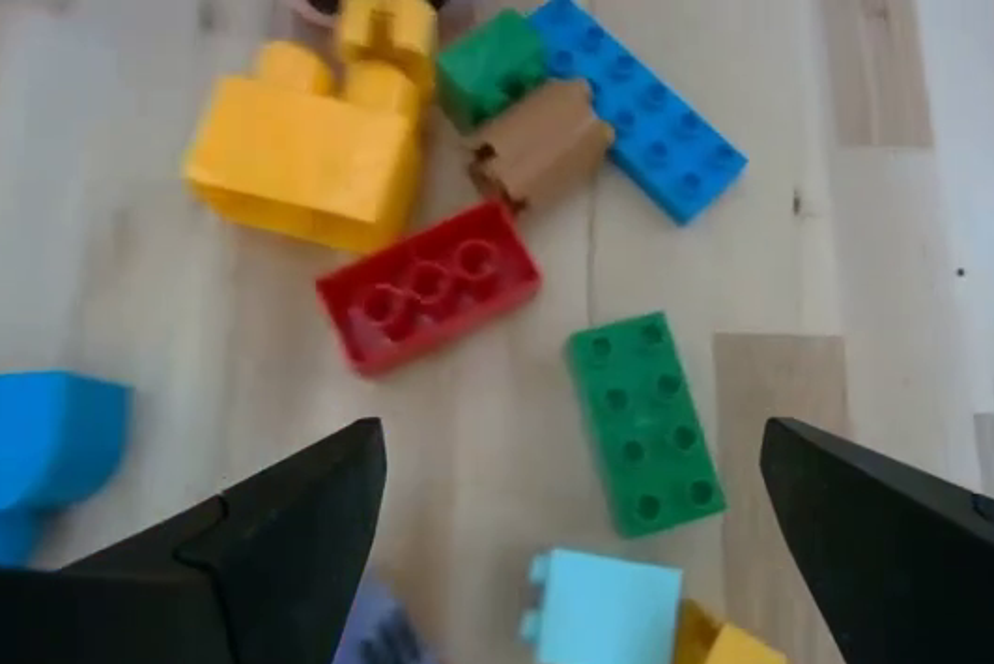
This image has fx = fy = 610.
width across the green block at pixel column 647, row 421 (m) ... 0.032
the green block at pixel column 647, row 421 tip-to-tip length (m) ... 0.063
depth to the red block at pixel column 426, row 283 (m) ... 0.192
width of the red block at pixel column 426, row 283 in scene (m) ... 0.035
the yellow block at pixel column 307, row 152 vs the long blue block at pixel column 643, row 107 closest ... yellow block
